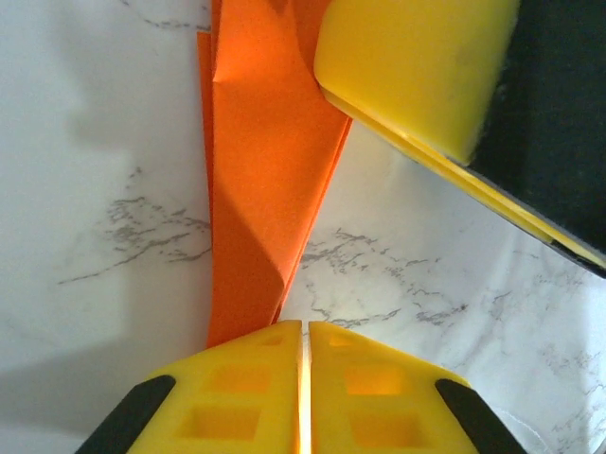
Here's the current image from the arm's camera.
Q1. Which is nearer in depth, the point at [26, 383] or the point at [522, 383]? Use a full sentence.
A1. Of the point at [26, 383] and the point at [522, 383], nearest the camera position is the point at [26, 383].

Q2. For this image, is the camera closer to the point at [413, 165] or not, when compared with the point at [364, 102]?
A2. nope

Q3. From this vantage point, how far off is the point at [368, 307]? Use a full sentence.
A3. The point at [368, 307] appears at a camera distance of 107 mm.

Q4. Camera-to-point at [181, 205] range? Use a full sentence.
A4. The point at [181, 205] appears at a camera distance of 70 mm.

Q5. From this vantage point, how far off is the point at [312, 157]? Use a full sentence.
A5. The point at [312, 157] appears at a camera distance of 81 mm.

